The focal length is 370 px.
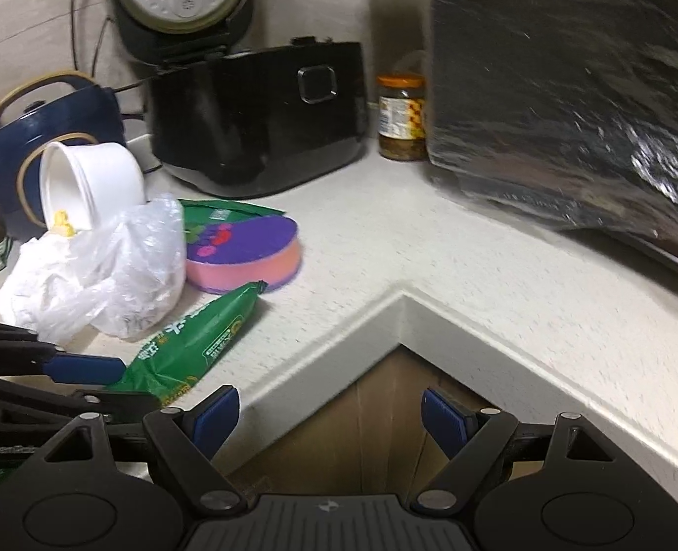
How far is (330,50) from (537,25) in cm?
23.0

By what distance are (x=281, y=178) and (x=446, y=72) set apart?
216mm

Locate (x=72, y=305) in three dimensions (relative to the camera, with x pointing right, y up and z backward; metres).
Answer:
(-0.204, -0.019, -0.229)

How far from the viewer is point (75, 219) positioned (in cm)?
33.8

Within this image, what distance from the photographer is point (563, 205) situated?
28.4cm

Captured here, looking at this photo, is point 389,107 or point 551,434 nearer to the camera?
point 551,434

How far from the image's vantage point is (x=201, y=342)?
206 millimetres

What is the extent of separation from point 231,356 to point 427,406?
0.479ft

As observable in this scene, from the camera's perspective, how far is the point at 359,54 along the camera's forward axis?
406 mm

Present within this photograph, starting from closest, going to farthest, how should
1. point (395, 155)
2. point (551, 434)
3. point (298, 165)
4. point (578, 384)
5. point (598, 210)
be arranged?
point (551, 434) → point (578, 384) → point (598, 210) → point (298, 165) → point (395, 155)

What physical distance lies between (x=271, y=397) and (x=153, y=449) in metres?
0.14

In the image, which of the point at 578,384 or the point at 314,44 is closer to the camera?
the point at 578,384

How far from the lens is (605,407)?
17.1cm

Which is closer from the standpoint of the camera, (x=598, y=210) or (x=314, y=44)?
(x=598, y=210)

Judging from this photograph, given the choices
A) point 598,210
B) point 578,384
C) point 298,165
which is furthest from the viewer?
point 298,165

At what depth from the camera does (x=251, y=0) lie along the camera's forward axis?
0.53m

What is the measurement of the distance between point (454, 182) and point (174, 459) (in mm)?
401

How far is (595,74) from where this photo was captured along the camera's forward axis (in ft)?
0.69

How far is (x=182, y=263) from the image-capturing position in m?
0.23

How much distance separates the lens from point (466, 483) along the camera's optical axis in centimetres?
5.8

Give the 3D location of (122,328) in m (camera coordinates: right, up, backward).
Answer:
(-0.154, -0.036, -0.228)

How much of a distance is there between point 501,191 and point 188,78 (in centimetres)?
35.0

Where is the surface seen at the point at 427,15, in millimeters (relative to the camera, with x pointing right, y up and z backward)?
(90, 266, -299)
